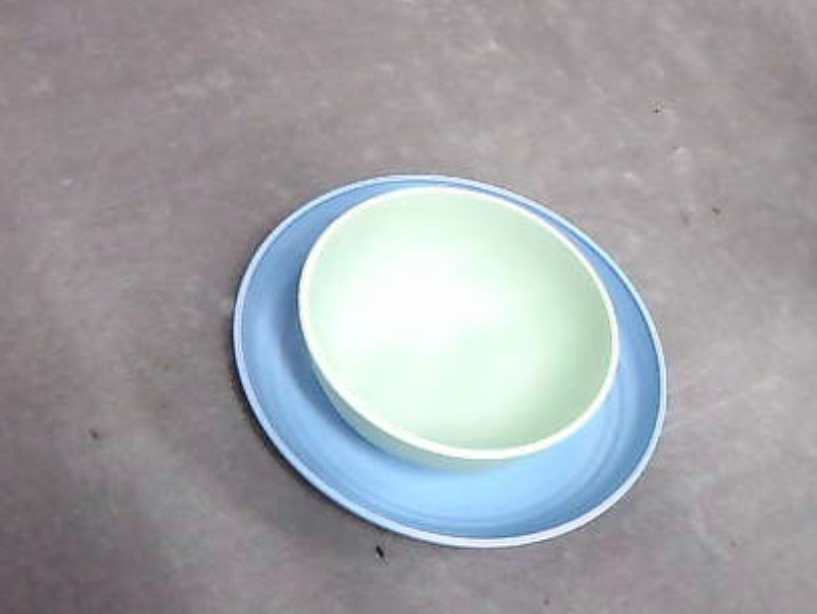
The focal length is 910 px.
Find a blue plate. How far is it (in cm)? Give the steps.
Position in the image: (532, 500)
Endpoints: (252, 262), (647, 459)
Size in the image = sqrt((647 - 252)^2 + (459 - 262)^2) = 441 px
Physical size ≈ 20.4 cm
Depth = focal length * physical size / size in the image = 910 * 20.4 / 441 = 42.1 cm
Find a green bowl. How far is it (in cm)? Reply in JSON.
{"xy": [459, 331], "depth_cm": 44.2}
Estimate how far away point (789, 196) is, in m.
0.574
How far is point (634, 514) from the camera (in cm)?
42.9
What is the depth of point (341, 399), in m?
0.376
